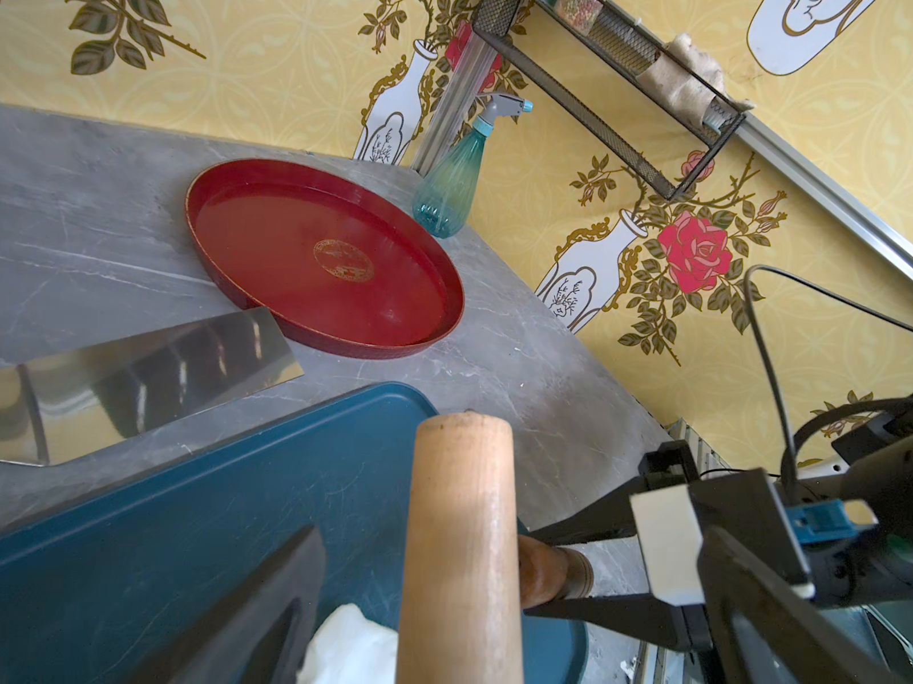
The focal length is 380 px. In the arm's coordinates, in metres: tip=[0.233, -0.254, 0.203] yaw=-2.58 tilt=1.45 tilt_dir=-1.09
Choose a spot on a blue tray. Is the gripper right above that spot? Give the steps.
Blue tray: at (77, 592)
Spot straight below the gripper: (417, 620)
Error right in the image ≈ -0.113 m
Error up in the image ≈ 0.032 m
Image right, in the arm's axes = (cos(yaw), sin(yaw)) = (cos(-2.58), sin(-2.58)) = (-0.846, -0.533)
Image up, in the arm's axes = (-sin(yaw), cos(yaw)) = (0.533, -0.846)
Move = error right × image right + error up × image up = -0.113 × (-0.846, -0.533) + 0.032 × (0.533, -0.846) = (0.113, 0.033) m
Goal = tip + move = (0.233, -0.254) + (0.113, 0.033) = (0.346, -0.221) m
Length of the move = √(0.113² + 0.033²) = 0.118 m
Lined up (within 0.02 m)? 0.118 ≥ 0.02, so no
